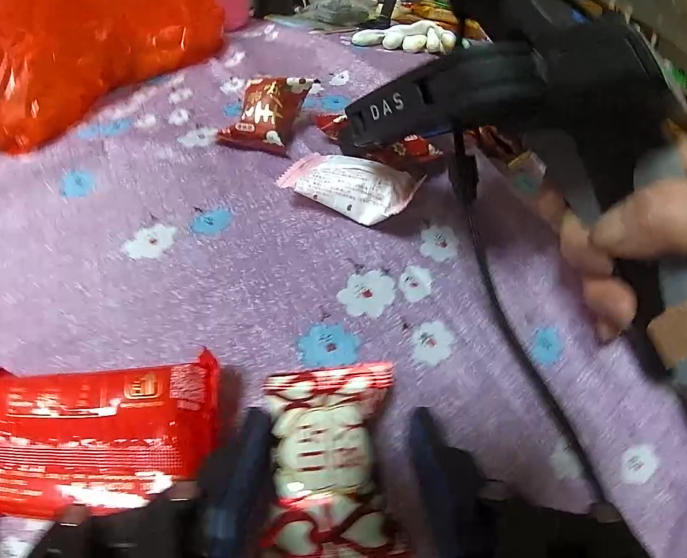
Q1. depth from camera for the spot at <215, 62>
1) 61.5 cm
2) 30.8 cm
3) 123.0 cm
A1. 2

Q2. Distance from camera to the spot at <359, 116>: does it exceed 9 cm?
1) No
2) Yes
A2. 2

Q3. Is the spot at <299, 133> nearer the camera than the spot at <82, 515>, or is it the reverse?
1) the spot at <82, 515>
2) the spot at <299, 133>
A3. 1

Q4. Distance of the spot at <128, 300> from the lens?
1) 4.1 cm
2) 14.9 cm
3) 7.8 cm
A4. 2

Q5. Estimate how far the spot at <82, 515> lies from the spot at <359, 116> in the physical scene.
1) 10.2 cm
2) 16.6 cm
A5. 2

